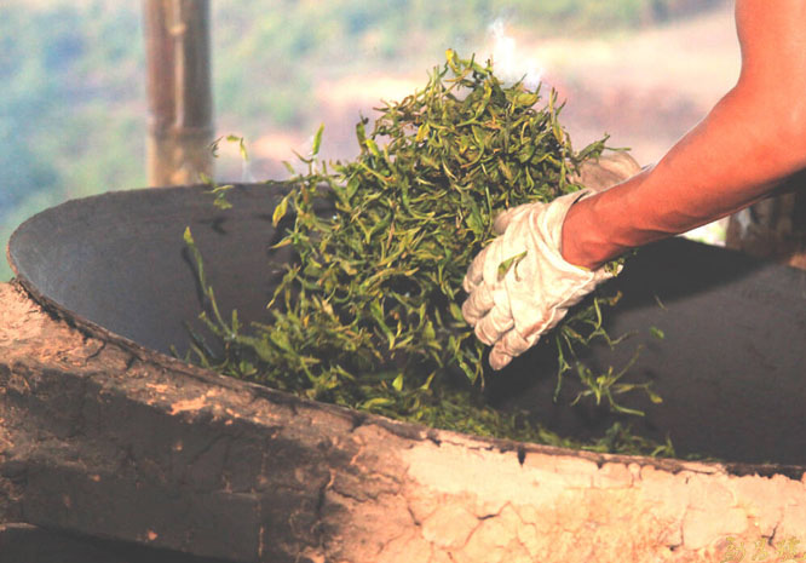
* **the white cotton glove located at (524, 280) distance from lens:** 120 centimeters.
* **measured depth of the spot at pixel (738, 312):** 147 centimeters.
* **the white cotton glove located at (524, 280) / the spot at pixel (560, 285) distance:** 4 centimeters.
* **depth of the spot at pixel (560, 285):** 118 centimeters.
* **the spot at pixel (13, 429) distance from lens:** 107 centimeters.
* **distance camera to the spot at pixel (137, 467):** 104 centimeters.
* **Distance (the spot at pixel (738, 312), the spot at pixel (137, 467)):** 74 centimeters.
